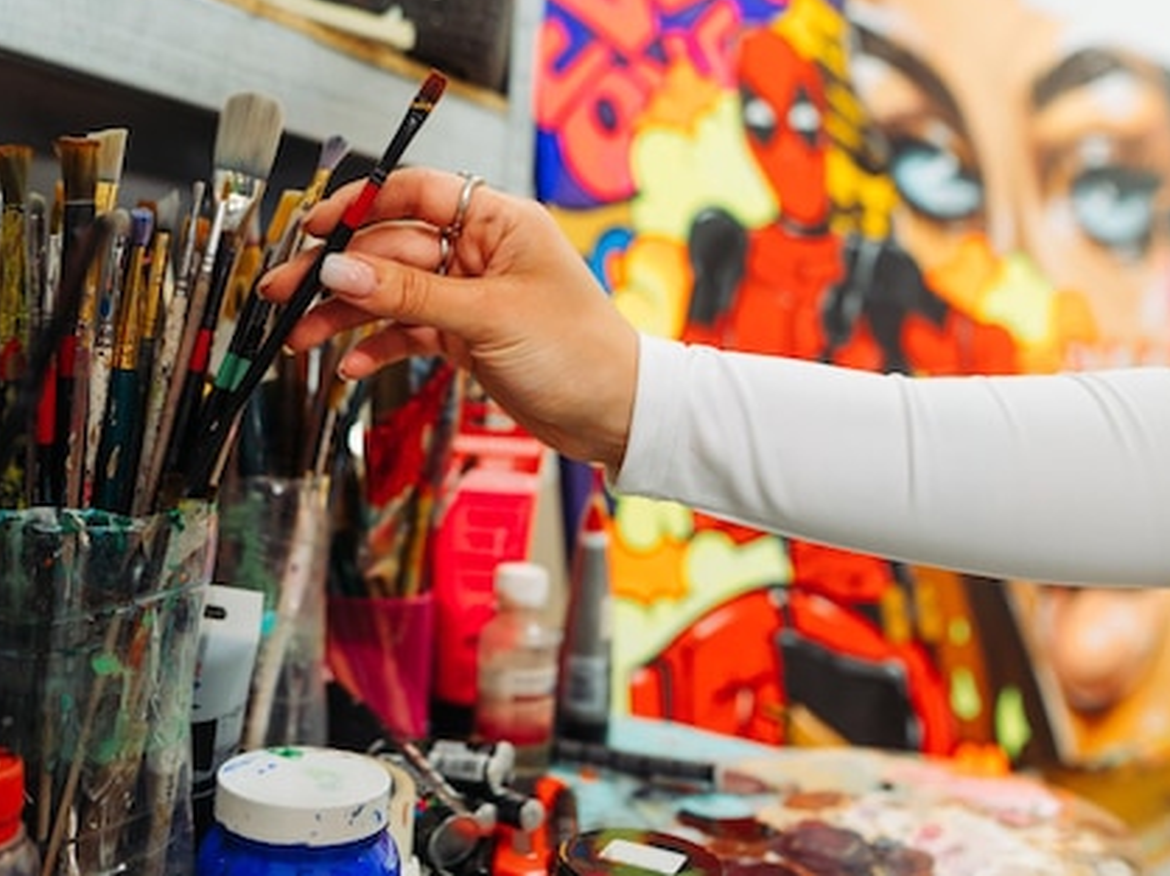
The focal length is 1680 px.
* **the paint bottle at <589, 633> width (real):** 26 millimetres.
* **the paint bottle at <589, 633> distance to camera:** 962 millimetres.
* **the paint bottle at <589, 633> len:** 146 millimetres.
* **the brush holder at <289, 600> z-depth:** 758 millimetres.
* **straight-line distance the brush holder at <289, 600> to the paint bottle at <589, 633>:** 259 millimetres.
